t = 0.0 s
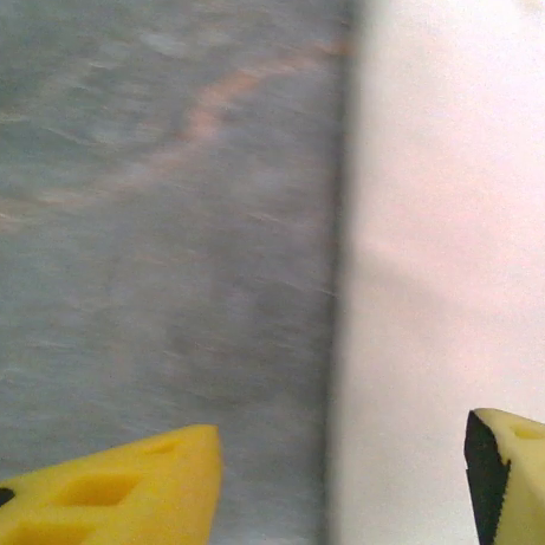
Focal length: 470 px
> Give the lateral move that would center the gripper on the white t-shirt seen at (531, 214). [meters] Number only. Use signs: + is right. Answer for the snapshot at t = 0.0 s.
0.07
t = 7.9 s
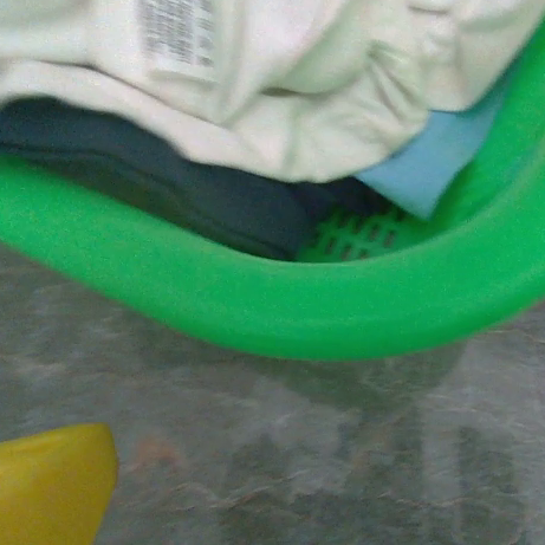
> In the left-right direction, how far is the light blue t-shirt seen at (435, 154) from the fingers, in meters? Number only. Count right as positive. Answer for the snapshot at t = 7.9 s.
0.03
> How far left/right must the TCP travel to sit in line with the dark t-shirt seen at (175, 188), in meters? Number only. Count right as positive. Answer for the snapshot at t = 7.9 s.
-0.04
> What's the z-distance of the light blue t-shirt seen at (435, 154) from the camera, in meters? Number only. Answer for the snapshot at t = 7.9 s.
0.17
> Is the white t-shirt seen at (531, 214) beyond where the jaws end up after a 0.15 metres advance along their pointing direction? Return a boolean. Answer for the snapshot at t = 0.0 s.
false
